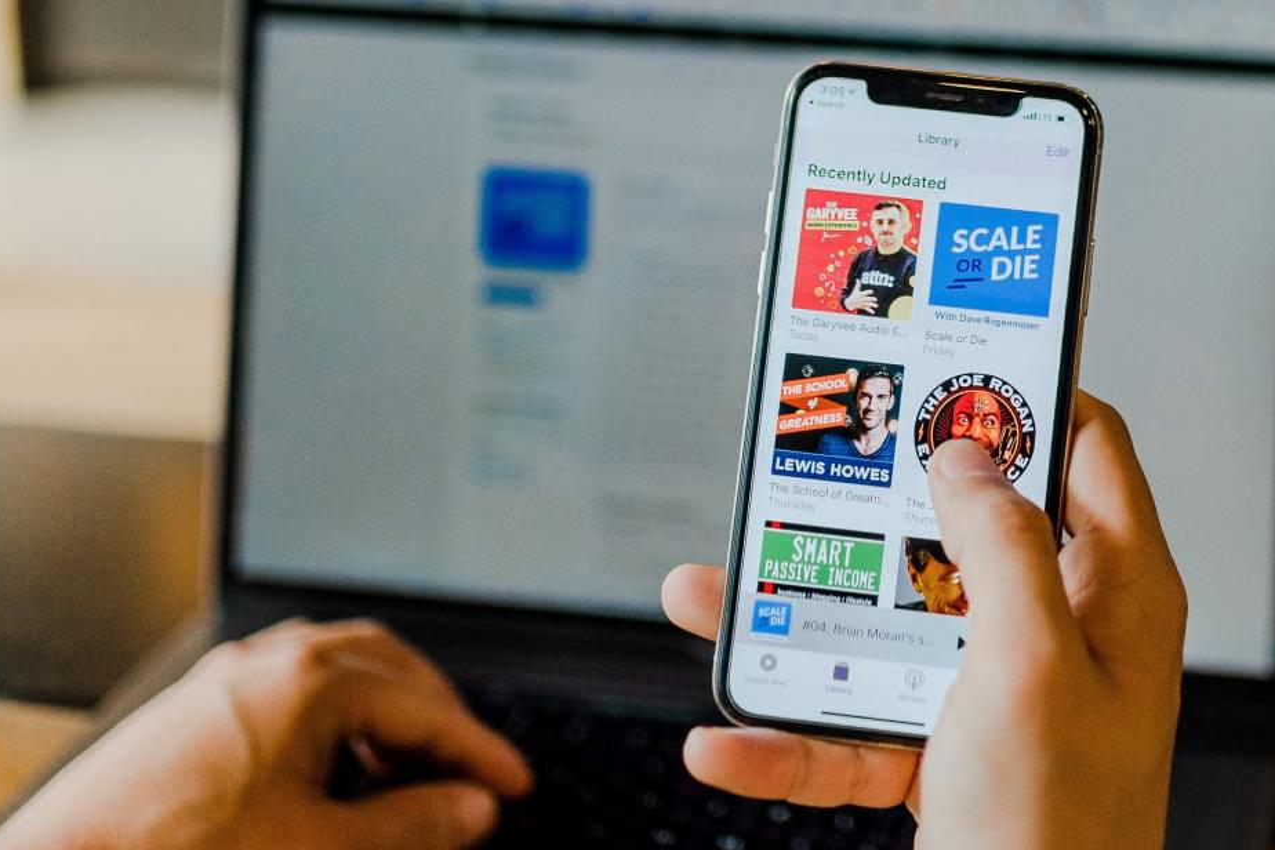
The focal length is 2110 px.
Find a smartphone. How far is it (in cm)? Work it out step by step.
Location: (894, 380)
Endpoints: (812, 729), (970, 79)
Apparent span = √((970 − 812)² + (729 − 79)²) = 669 px
True span ≈ 14.4 cm
Depth = focal length × true span ÷ apparent span = 2110 × 14.4 ÷ 669 = 45.4 cm
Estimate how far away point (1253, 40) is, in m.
0.624
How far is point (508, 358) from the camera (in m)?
0.654
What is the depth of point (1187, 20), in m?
0.622
